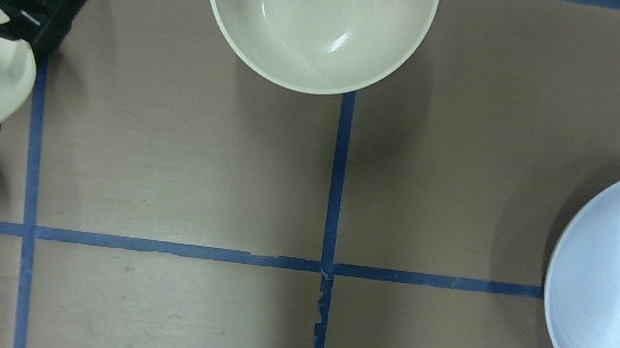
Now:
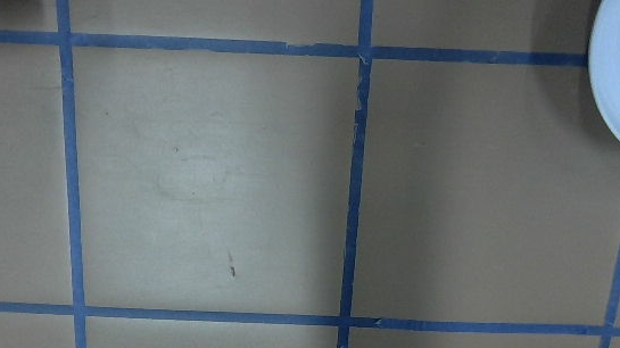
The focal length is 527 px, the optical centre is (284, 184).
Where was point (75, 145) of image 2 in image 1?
[24, 336]
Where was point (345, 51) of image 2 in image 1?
[308, 266]
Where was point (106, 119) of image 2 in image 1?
[60, 313]
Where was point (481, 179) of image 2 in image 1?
out of view
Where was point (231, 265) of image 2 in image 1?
out of view
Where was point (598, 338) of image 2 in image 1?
out of view
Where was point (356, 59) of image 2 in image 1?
[319, 274]
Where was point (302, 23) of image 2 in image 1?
[267, 235]
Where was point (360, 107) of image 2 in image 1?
[320, 320]
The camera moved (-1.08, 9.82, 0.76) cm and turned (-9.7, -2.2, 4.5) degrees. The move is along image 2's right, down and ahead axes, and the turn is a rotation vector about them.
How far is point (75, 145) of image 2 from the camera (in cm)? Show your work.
Match in image 1: (24, 336)
Lens distortion: small
Without the rotation = (24, 336) rotated by (9.7, 2.2, -4.5) degrees = (66, 259)
Parallax in y = 259 − 145 = 114 px
Pixels from centre = 259 − 184 = 75 px
Depth = (focal length × move down − pixels from centre × move ahead) / parallax = (527 × 9.82 − 75 × 0.76) / 114 = (5175.14 − 57) / 114 = 5118.14 / 114 = 44.9 cm
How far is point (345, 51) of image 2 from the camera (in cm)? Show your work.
Match in image 1: (308, 266)
Lens distortion: small
Without the rotation = (308, 266) rotated by (9.7, 2.2, -4.5) degrees = (331, 173)
Parallax in y = 173 − 51 = 122 px
Pixels from centre = 173 − 184 = -11 px
Depth = (focal length × move down − pixels from centre × move ahead) / parallax = (527 × 9.82 − (-11) × 0.76) / 122 = (5175.14 − (-8.36)) / 122 = 5183.5 / 122 = 42.5 cm
